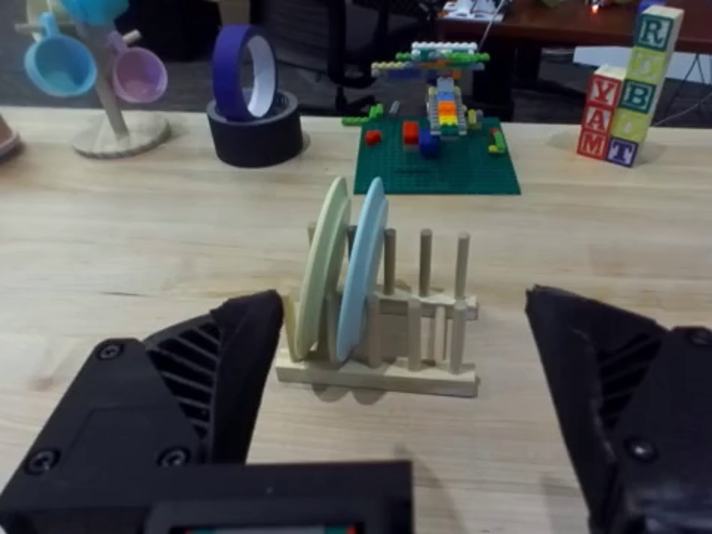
What's the as-the-crow-flies distance from the cream plate at pixel [322, 267] to the pale blue plate at pixel [361, 270]? Roughly is fine.
2 cm
What depth does the camera see the cream plate at pixel [322, 267] at? Roughly is fine.
29 cm
Tell me if the point at [82, 349] is farther away than the pale blue plate at pixel [361, 270]. (Y/N)
Y
